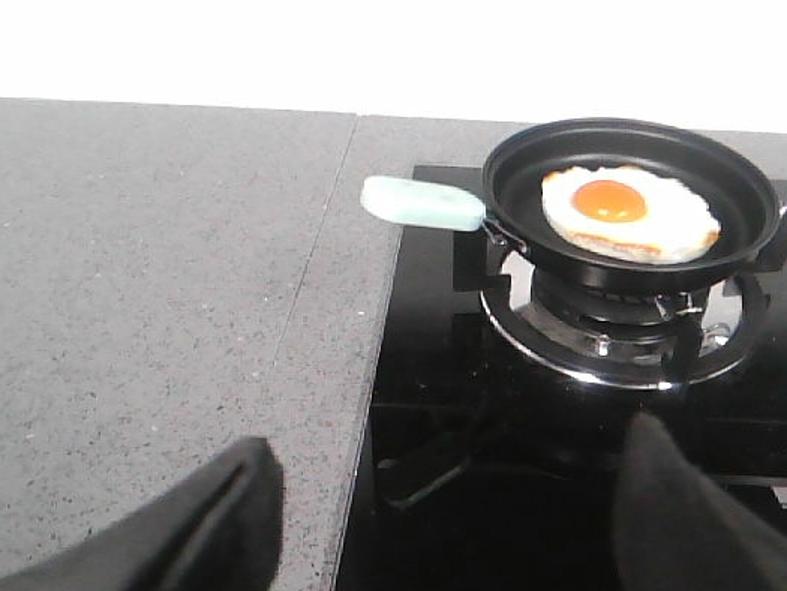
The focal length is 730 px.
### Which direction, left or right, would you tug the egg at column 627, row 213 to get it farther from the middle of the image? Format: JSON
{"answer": "right"}

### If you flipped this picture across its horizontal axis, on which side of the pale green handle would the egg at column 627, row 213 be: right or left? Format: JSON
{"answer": "right"}

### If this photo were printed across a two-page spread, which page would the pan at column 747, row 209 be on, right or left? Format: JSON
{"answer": "right"}

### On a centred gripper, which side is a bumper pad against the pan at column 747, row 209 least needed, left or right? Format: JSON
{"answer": "left"}

